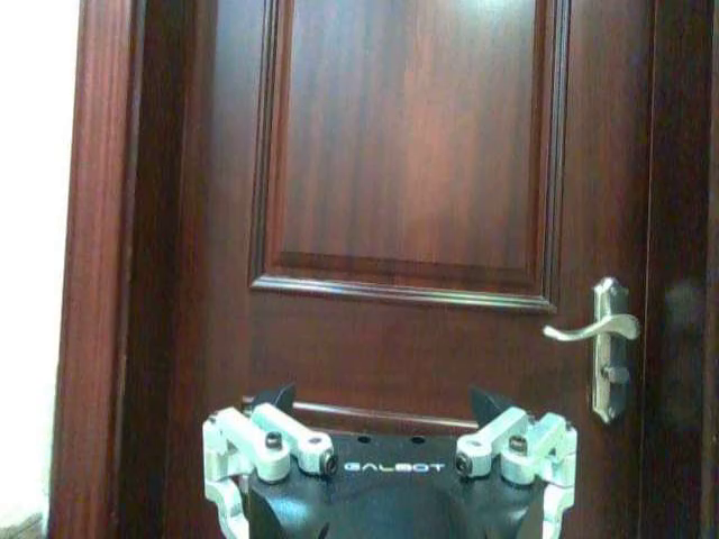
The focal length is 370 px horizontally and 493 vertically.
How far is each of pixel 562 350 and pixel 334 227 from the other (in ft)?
1.16

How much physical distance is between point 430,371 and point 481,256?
0.14 m

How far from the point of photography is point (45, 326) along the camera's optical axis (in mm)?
485

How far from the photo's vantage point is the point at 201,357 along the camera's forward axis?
559 mm

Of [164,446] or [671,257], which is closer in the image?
[671,257]

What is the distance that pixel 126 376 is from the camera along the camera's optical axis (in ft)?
1.54

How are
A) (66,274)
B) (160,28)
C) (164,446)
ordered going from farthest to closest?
(164,446), (160,28), (66,274)

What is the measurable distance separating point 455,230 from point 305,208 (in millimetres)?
226

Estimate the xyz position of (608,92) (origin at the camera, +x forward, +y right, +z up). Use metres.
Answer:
(0.519, 0.349, 0.193)

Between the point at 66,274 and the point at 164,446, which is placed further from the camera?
the point at 164,446

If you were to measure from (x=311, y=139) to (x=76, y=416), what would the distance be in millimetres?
415

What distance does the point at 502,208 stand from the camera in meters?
0.53

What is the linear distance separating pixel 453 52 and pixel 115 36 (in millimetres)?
460

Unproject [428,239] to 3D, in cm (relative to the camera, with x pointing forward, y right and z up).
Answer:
(53.8, 9.5, 3.7)

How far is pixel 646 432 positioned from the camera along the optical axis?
0.49 meters

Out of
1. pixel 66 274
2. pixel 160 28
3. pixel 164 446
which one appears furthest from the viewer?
pixel 164 446

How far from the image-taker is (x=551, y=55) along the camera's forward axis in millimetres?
529

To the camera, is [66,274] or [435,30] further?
[435,30]

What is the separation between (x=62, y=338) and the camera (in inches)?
18.11

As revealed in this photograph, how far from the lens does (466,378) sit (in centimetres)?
52.5

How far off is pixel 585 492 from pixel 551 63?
0.46m

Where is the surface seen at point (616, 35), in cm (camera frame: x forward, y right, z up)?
(52.0, 36.1, 25.5)

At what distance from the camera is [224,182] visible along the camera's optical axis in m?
0.56
